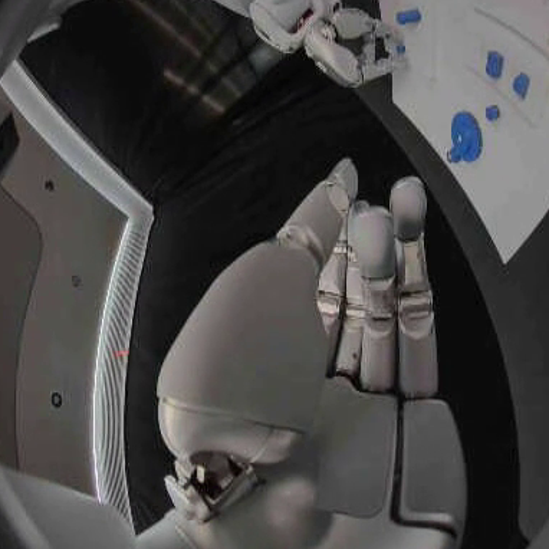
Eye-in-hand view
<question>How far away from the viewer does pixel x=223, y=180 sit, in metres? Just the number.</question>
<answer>1.137</answer>
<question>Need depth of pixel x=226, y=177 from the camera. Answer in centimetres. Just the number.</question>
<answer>113.0</answer>
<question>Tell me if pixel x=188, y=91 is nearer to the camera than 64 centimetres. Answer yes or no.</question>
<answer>No</answer>
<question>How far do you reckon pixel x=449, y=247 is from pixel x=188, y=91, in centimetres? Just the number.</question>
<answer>155.4</answer>
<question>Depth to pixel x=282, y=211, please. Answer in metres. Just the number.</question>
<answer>0.838</answer>
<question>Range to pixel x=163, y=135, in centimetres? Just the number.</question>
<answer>120.6</answer>
